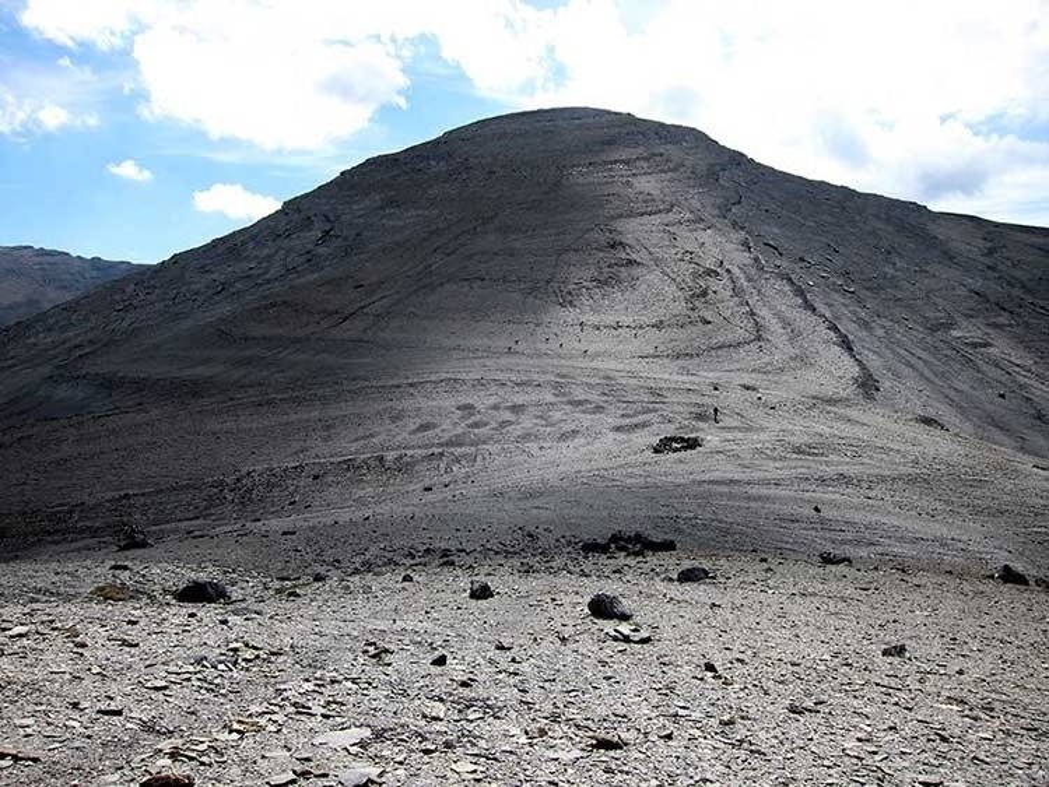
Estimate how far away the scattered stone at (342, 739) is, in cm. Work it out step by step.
Opposite edges: (313, 743), (371, 734)
Physical size ≈ 30.7 cm
Apparent size = √((371 - 313)² + (743 - 734)²) = 59 px
Focal length ≈ 960 px
Distance from the camera = focal length × physical size / apparent size = 960 × 30.7 / 59 = 499.5 cm
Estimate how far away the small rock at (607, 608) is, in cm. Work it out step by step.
Opposite edges: (587, 609), (632, 612)
Physical size ≈ 37.1 cm
Apparent size = √((632 - 587)² + (612 - 609)²) = 45 px
Distance from the camera = focal length × physical size / apparent size = 960 × 37.1 / 45 = 791.5 cm
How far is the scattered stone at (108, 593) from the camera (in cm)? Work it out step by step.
Opposite edges: (91, 591), (131, 594)
Physical size ≈ 34.2 cm
Apparent size = √((131 - 91)² + (594 - 591)²) = 40 px
Distance from the camera = focal length × physical size / apparent size = 960 × 34.2 / 40 = 820.8 cm
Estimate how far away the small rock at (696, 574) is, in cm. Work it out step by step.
Opposite edges: (676, 576), (711, 574)
Physical size ≈ 36.1 cm
Apparent size = √((711 - 676)² + (576 - 574)²) = 35 px
Distance from the camera = focal length × physical size / apparent size = 960 × 36.1 / 35 = 990.2 cm
